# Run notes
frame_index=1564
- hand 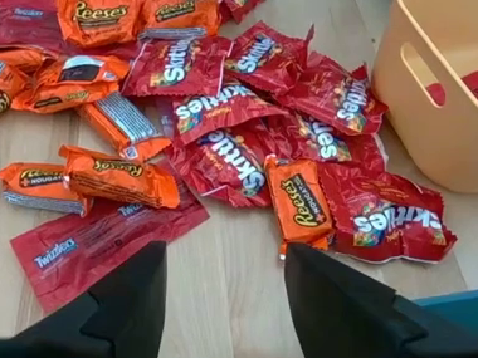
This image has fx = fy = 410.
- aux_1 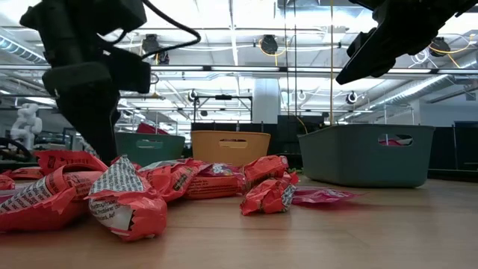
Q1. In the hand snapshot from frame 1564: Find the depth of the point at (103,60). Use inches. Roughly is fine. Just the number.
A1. 11

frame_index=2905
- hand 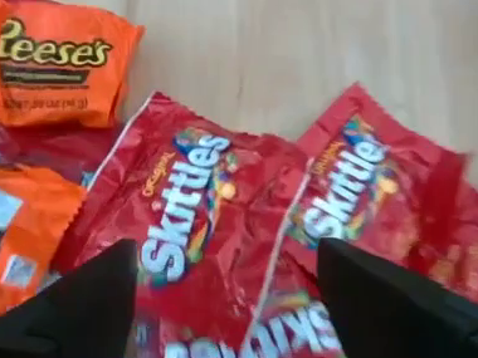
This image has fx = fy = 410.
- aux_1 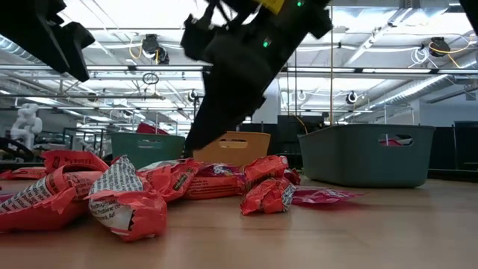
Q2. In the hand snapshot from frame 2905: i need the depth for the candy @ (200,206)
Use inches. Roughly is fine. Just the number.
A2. 5

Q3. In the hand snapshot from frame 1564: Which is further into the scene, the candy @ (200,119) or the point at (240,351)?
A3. candy @ (200,119)

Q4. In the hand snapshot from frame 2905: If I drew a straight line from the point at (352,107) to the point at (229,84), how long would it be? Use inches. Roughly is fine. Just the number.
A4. 2

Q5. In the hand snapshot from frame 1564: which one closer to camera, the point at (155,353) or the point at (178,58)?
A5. point at (155,353)

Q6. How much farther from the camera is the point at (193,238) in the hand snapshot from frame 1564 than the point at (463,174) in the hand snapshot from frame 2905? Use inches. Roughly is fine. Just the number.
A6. 3

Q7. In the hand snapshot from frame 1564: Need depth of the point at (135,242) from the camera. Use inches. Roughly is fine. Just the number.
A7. 9

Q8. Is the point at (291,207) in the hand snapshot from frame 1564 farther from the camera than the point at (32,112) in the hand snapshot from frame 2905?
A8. Yes

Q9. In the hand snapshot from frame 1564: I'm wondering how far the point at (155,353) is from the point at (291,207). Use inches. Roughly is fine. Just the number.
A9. 7

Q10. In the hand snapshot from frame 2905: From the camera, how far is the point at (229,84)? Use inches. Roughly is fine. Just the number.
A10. 7

